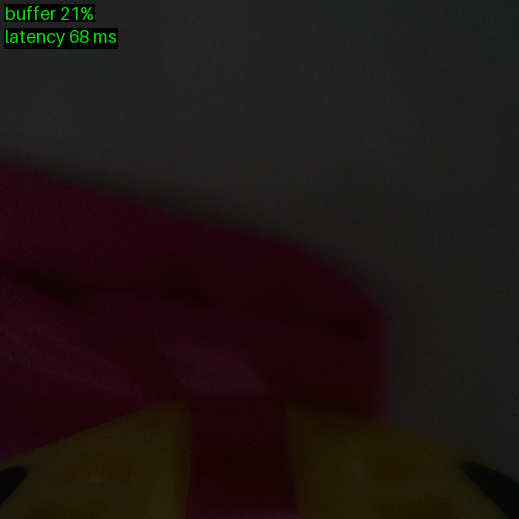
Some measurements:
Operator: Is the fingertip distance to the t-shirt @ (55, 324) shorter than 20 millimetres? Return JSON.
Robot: {"answer": false}
